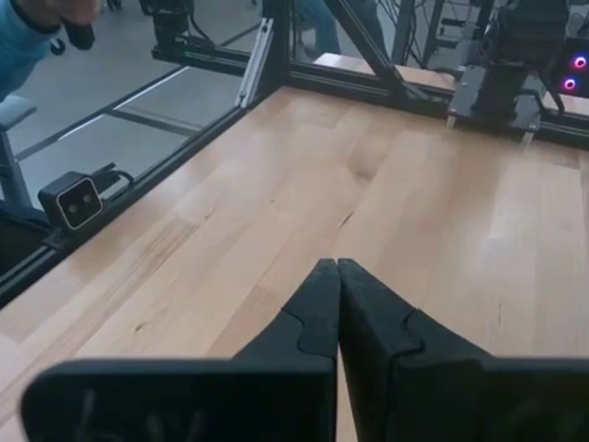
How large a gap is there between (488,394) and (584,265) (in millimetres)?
439

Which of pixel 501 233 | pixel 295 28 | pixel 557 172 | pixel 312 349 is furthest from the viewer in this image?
pixel 295 28

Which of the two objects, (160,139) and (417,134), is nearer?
(417,134)

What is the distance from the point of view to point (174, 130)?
2.152m

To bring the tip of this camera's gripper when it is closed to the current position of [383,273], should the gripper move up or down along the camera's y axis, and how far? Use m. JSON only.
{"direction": "down", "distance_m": 0.031}

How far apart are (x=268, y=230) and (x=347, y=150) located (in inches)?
7.35

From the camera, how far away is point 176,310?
34.5cm

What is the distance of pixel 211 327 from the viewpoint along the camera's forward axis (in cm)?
33.2

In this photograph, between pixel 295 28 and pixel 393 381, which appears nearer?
pixel 393 381

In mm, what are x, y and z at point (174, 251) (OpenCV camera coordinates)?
(-119, 30, 398)

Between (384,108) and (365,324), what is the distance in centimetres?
60.5

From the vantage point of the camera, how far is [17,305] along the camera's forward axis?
1.146ft

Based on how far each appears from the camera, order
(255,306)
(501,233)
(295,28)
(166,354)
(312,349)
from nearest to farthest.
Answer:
(312,349) < (166,354) < (255,306) < (501,233) < (295,28)

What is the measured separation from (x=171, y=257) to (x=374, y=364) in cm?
34.9

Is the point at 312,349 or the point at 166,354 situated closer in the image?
the point at 312,349

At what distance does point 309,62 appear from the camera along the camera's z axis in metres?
0.702

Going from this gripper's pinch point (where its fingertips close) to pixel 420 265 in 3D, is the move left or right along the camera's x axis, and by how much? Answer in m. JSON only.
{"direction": "right", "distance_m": 0.110}

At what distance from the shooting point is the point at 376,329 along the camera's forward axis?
0.226 ft

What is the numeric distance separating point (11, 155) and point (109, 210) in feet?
2.026

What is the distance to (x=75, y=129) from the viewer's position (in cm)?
216.3

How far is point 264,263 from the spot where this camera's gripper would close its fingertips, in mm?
281

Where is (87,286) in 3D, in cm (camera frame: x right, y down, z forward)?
(-19.0, 6.0, 36.4)

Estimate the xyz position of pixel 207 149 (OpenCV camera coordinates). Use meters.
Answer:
(-0.118, -0.098, 0.541)

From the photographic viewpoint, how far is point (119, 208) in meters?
0.446

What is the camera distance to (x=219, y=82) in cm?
263.8

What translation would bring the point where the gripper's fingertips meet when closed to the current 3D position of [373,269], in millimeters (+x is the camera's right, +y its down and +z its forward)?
(64, 28, 271)

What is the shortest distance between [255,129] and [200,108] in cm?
191.8
